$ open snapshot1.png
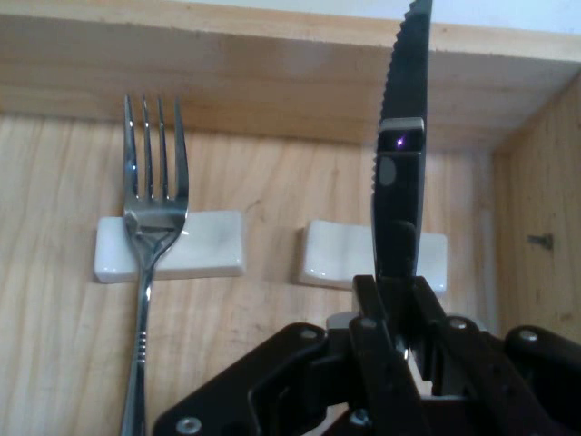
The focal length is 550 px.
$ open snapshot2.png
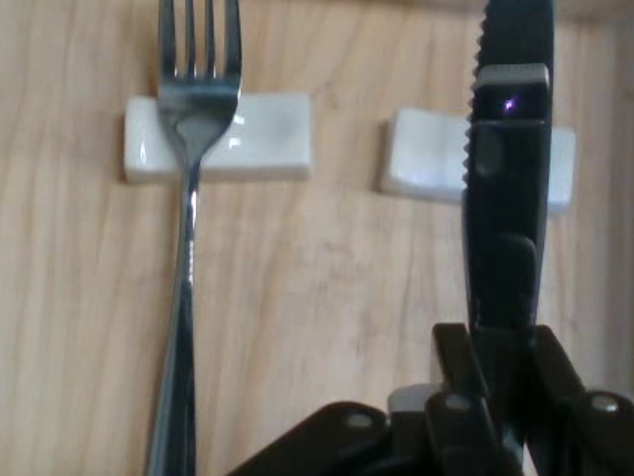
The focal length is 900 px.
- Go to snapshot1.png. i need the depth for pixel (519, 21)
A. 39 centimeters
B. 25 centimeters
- A
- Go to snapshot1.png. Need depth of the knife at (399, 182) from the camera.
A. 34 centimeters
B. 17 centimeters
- B
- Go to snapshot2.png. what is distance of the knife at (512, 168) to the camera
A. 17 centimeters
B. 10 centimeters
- A
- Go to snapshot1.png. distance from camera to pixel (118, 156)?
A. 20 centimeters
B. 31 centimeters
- B
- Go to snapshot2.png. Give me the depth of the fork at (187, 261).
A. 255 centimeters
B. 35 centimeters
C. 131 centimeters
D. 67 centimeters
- B
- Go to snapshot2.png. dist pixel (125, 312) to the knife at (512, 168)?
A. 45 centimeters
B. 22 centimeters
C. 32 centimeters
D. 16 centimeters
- B
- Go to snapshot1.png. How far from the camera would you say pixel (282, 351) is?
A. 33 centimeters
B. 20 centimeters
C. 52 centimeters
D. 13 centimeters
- D
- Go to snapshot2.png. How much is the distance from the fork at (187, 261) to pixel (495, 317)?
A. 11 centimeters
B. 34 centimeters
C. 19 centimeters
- C
